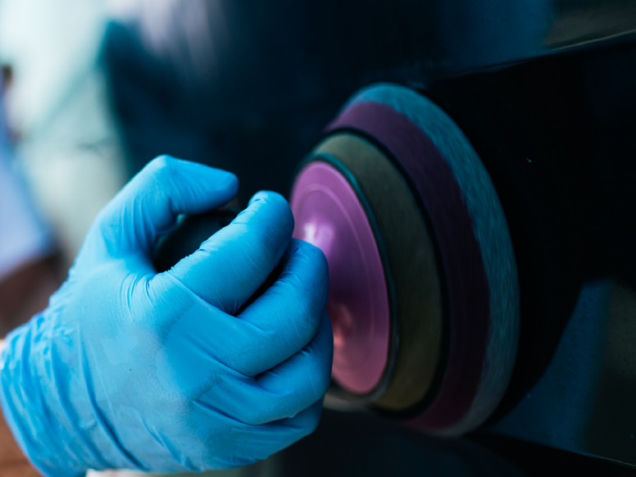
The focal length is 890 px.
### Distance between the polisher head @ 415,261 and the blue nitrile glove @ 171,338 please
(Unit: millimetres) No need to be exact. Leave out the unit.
110

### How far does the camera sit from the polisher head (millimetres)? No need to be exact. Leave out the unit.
385

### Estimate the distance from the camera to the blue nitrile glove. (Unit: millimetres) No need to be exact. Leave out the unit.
367

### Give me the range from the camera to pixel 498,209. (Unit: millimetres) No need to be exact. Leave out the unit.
370

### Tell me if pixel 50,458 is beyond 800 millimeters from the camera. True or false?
false

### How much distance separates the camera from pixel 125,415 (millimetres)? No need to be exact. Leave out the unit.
388

